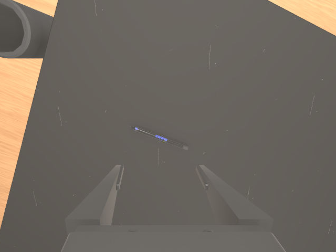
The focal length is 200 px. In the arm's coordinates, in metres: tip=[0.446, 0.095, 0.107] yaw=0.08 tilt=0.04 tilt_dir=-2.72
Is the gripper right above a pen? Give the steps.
Pen: pixel (160, 138)
Where the gripper would land: (157, 109)
Gap right in the image ≈ 0.006 m
Gap up in the image ≈ -0.055 m
Image right, in the arm's axes = (cos(yaw), sin(yaw)) = (cos(0.08), sin(0.08)) = (0.997, 0.080)
Image up, in the arm's axes = (-sin(yaw), cos(yaw)) = (-0.080, 0.997)
Move = gap right · image right + gap up · image up = 0.006 · (0.997, 0.080) + (-0.055) · (-0.080, 0.997) = (0.010, -0.054) m
Target = tip + move = (0.446, 0.095) + (0.010, -0.054) = (0.456, 0.041) m
Distance to move = √(0.010² + (-0.054)²) = 0.055 m
Lined up (within 0.02 m)? 0.055 ≥ 0.02, so no
